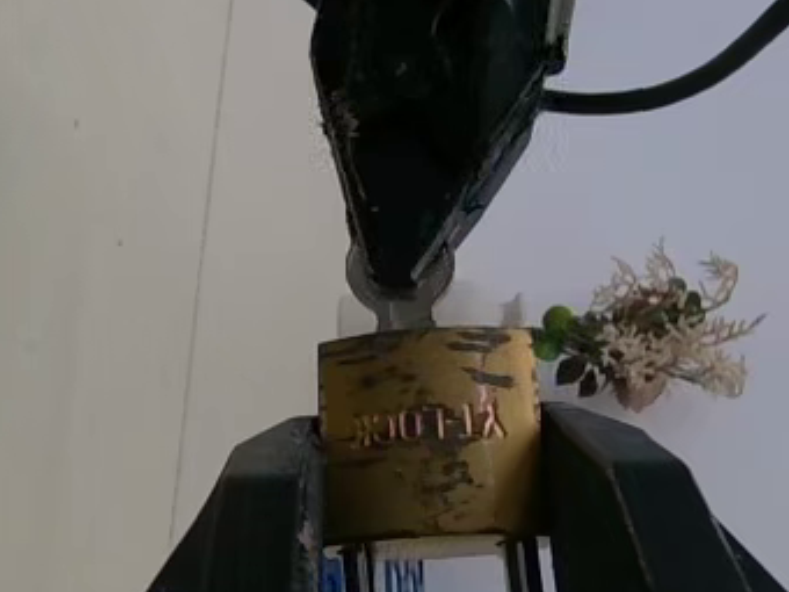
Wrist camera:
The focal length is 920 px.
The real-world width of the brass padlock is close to 2 centimeters.
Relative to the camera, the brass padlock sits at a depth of 10 centimeters.
